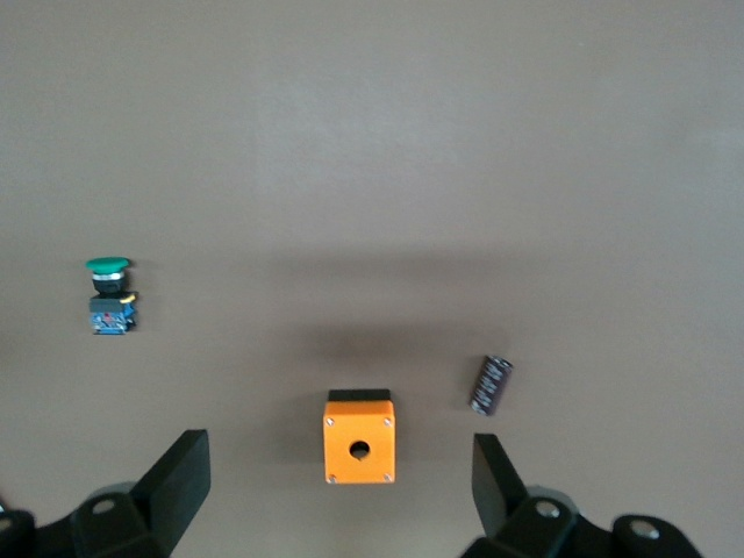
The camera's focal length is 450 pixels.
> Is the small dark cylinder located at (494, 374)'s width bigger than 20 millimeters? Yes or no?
yes
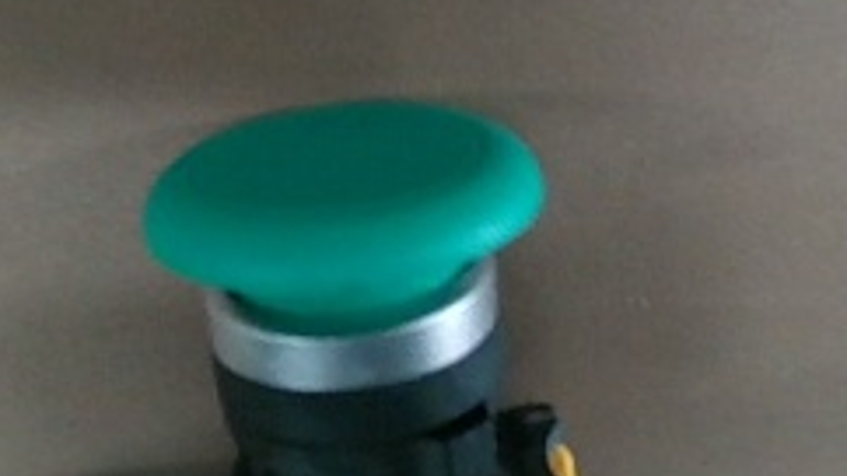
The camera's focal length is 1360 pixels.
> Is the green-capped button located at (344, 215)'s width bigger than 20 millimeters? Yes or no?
yes
